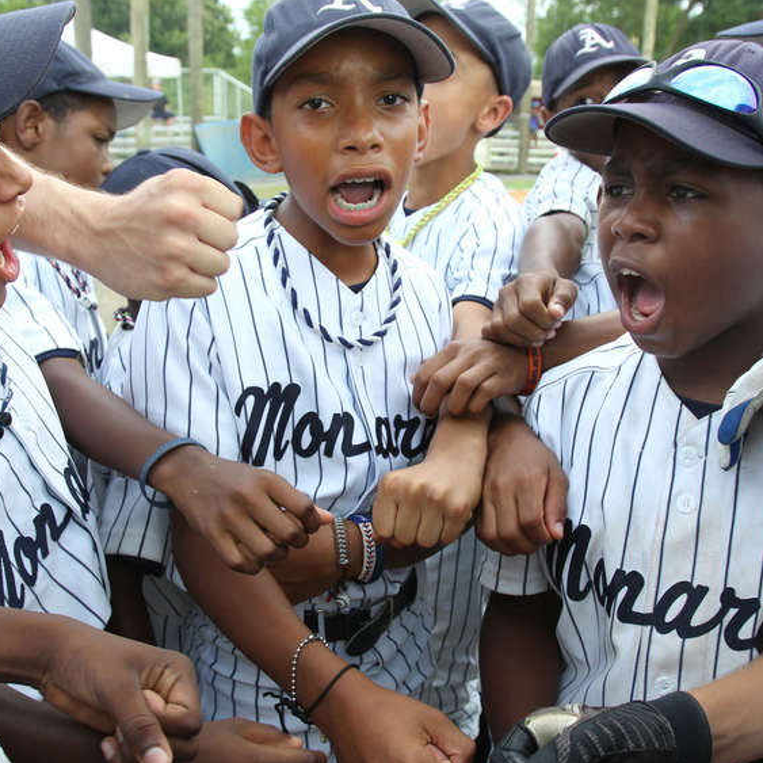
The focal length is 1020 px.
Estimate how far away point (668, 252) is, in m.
0.772
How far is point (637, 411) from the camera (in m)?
0.825
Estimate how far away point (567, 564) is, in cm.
82.4
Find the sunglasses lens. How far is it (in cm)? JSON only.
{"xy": [717, 87], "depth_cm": 75.7}
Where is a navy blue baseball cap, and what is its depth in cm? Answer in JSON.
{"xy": [717, 128], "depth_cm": 75.2}
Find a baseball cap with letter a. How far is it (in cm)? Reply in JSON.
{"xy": [338, 16], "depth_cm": 89.2}
